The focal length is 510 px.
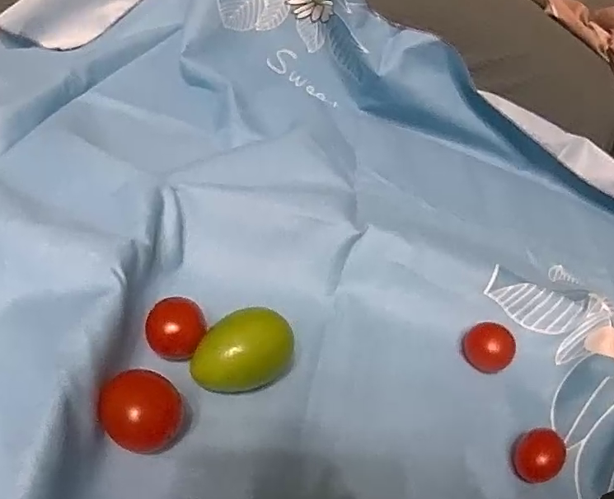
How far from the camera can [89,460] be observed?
159 millimetres

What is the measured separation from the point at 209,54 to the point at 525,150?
34.3 centimetres

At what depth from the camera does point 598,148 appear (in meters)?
0.52

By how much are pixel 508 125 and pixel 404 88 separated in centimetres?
12.2

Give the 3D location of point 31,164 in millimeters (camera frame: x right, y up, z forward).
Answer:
(-161, 60, 270)

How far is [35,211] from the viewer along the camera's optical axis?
0.23 metres

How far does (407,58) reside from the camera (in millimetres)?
473

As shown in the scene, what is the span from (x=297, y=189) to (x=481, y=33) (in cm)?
35.5

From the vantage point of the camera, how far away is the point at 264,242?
10.55 inches

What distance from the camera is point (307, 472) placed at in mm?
188

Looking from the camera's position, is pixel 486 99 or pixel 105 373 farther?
pixel 486 99

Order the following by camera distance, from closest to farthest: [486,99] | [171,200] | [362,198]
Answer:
[171,200], [362,198], [486,99]

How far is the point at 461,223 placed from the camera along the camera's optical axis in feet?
1.22

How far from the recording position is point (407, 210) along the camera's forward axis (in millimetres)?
354

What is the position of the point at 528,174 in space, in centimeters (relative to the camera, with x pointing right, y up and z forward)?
(24.4, 9.5, 53.2)

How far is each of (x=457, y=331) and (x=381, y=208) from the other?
4.00 inches

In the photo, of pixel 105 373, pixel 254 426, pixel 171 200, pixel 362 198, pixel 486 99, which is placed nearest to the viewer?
pixel 105 373

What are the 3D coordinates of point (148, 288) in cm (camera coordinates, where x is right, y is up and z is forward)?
(-7.5, -1.6, 23.3)

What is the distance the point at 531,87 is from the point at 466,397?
0.42 metres

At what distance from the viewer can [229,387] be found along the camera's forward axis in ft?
0.65

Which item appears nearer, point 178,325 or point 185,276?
point 178,325

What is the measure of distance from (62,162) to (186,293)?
11.2 centimetres
